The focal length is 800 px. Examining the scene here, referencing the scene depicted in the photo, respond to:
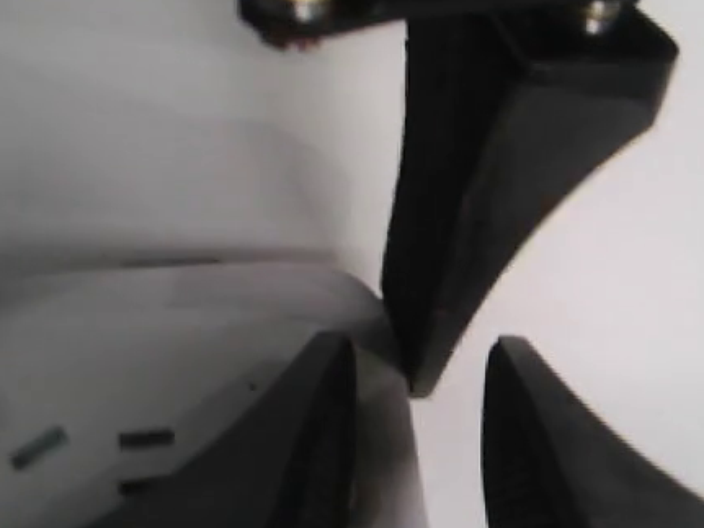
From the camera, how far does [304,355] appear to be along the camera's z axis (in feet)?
0.361

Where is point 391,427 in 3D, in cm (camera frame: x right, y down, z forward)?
(0.6, 2.3, 11.8)

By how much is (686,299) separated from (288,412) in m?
0.107

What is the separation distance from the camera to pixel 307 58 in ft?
0.535

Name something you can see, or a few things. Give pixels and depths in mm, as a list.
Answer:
- strip (146,438): 107 mm

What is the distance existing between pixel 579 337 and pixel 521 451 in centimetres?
7.3

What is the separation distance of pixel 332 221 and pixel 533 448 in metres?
0.078

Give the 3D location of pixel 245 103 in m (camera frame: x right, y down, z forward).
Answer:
(-0.021, -0.031, 0.158)

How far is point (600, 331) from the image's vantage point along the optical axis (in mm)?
161

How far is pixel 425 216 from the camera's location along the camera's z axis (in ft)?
0.356

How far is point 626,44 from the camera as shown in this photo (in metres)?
0.081

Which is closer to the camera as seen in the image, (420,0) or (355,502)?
(420,0)

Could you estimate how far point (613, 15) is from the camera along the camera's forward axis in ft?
0.261

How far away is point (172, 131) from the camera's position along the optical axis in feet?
0.502

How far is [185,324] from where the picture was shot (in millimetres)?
114

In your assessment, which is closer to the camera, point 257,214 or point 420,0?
point 420,0
